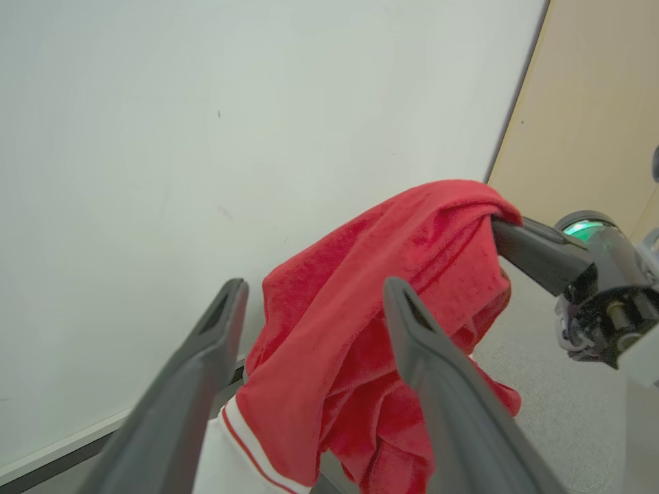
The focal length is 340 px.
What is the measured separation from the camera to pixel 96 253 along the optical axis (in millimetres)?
444

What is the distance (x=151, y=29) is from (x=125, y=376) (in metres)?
0.54

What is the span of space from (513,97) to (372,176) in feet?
2.90

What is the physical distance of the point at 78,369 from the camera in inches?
18.61

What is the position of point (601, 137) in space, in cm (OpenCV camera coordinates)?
(78.8, -31.7, 100.4)

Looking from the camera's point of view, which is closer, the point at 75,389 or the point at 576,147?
the point at 75,389

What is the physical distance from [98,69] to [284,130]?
31.7 centimetres

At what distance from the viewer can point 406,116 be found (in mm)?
909

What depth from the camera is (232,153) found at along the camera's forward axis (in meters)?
0.56

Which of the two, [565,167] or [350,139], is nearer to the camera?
[350,139]

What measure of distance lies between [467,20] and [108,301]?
3.624 feet

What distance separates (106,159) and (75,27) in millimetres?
148

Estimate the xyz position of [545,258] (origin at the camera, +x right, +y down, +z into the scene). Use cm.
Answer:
(11.6, 0.6, 18.6)

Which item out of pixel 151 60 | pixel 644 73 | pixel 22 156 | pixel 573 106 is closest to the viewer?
pixel 22 156

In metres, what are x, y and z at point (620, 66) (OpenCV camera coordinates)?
(0.785, -0.488, 0.931)

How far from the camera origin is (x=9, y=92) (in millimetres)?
324

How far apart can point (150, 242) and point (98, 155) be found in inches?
5.74

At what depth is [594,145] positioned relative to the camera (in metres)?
1.02

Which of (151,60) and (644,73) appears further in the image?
(644,73)

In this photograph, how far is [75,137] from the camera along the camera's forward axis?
384 mm

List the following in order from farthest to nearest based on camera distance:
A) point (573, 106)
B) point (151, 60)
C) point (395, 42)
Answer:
1. point (573, 106)
2. point (395, 42)
3. point (151, 60)

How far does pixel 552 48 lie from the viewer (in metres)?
1.11

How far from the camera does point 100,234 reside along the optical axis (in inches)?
17.34
